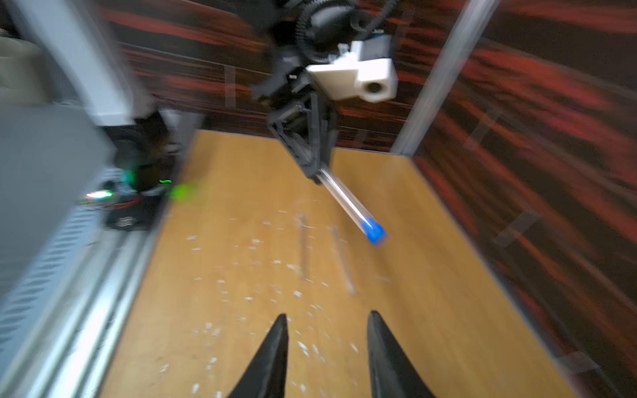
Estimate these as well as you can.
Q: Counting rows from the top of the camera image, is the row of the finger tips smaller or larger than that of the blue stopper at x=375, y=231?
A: larger
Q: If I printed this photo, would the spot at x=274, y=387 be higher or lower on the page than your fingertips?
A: lower
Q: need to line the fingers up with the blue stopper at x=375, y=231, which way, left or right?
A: right
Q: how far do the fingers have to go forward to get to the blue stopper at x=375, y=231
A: 91 mm
